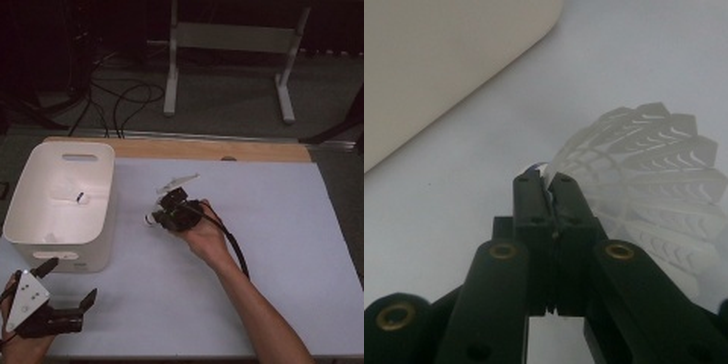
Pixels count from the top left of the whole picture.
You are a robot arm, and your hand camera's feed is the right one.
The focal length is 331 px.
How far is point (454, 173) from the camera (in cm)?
19.4
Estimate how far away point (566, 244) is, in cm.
7.9
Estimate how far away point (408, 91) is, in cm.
16.8
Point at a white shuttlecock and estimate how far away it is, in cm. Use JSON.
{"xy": [650, 189], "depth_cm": 15.8}
